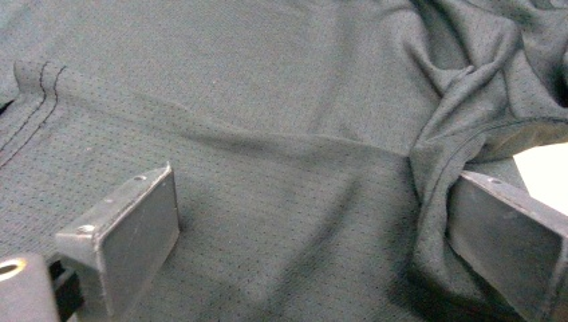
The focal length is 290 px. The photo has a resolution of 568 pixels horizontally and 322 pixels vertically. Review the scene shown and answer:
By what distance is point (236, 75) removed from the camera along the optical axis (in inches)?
5.60

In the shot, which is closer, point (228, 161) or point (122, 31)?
point (228, 161)

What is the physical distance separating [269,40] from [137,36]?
0.068 meters

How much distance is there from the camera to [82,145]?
105 millimetres

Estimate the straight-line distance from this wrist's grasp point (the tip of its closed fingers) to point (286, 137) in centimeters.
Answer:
1.9

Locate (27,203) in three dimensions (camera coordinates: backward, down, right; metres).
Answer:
(-0.095, 0.014, -0.084)

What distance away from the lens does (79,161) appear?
0.102m

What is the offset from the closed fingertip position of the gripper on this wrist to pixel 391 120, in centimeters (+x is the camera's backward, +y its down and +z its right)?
(-1.5, -2.7, 3.9)

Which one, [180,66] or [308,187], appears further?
[180,66]

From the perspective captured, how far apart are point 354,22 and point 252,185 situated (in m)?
0.116

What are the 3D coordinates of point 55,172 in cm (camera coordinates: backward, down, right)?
(-9.9, 0.4, -7.8)

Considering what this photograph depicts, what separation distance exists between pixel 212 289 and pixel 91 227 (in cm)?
4.2

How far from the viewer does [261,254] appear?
0.303 ft

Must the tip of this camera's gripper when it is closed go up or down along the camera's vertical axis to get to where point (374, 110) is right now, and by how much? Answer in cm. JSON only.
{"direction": "up", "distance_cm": 3.1}

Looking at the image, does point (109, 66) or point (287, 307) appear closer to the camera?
point (287, 307)

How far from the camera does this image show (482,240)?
79 millimetres

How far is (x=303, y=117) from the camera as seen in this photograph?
0.409 feet

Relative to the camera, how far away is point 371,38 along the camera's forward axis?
157 millimetres

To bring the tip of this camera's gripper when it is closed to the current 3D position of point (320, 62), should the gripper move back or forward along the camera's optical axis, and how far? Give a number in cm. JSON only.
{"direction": "forward", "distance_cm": 3.2}

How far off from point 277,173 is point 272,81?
5.3 cm

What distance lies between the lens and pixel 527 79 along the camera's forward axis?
0.429 feet

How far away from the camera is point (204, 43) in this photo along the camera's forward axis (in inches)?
5.84

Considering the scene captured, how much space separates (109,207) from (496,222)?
0.096 meters

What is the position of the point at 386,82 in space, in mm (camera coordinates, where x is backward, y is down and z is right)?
(-140, -38, 50)

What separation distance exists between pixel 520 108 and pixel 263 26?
0.127 metres
